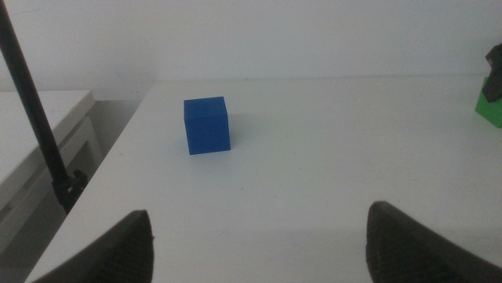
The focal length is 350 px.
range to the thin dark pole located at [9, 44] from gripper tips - 41.6 cm
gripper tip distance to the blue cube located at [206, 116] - 31.2 cm
